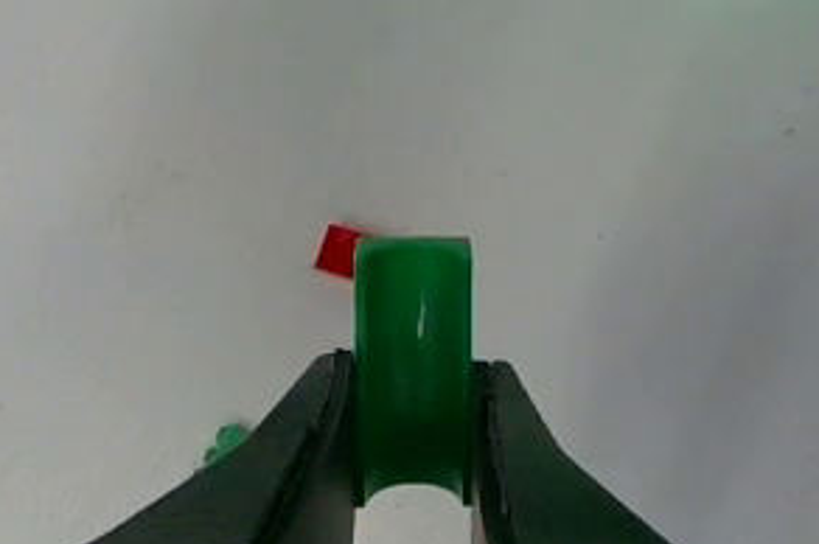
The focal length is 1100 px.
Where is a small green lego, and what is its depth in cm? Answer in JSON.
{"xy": [410, 335], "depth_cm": 14.7}
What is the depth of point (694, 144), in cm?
37.6
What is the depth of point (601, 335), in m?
0.36
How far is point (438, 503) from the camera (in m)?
0.36
